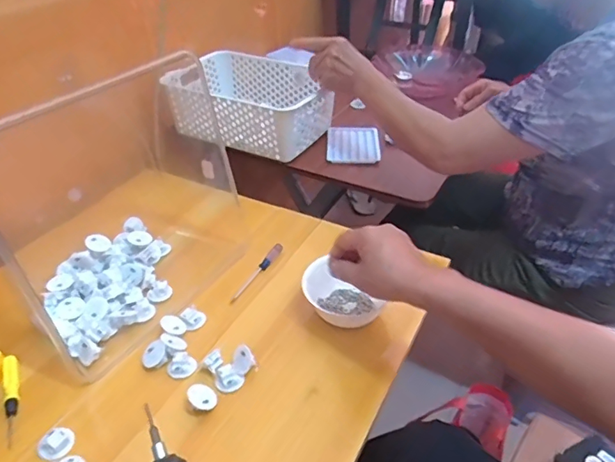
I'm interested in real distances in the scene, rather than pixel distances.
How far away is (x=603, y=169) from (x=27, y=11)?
33.77 inches

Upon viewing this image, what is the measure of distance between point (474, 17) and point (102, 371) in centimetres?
184.7

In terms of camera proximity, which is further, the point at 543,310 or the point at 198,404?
the point at 198,404

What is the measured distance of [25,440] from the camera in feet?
1.677

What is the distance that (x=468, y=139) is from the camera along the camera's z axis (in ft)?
2.262

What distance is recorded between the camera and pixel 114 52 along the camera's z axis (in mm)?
829

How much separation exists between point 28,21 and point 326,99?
0.512 m

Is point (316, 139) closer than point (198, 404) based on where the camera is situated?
No

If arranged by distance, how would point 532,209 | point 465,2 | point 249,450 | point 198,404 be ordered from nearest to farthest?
point 198,404 < point 249,450 < point 532,209 < point 465,2

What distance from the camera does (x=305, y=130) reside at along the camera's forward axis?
904 millimetres

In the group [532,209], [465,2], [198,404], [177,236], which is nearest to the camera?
[198,404]

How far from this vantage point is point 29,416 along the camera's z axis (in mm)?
531

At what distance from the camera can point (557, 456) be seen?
28.10 inches

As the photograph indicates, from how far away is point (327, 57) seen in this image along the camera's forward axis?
80.2 centimetres

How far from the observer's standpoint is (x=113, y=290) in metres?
0.647

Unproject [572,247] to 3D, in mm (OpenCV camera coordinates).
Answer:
(427, 27, 791)

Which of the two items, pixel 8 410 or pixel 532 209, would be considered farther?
pixel 532 209

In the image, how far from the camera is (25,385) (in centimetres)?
56.1

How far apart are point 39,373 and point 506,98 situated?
2.248 ft

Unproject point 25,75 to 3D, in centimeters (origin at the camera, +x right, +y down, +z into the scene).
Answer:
(-41.7, -23.0, 72.7)

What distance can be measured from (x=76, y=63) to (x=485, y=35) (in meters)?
1.613

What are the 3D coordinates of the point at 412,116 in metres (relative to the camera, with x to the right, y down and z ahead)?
(0.154, -0.167, 0.718)

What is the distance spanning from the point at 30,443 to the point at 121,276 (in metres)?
0.230
